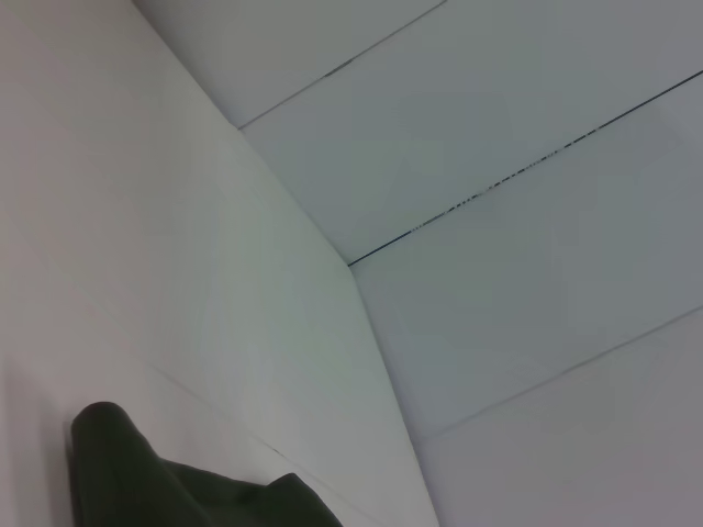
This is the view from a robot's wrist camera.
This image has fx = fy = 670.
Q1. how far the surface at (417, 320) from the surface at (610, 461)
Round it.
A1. 15in

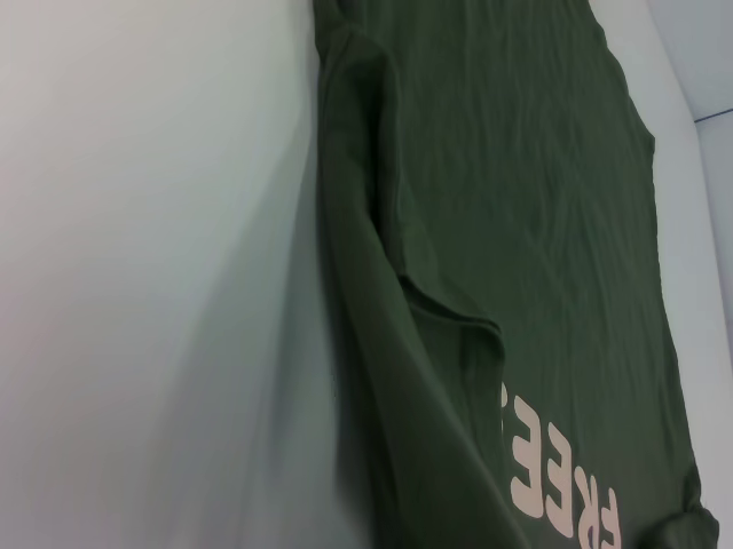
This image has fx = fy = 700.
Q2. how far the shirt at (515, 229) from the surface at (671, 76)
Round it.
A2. 33in

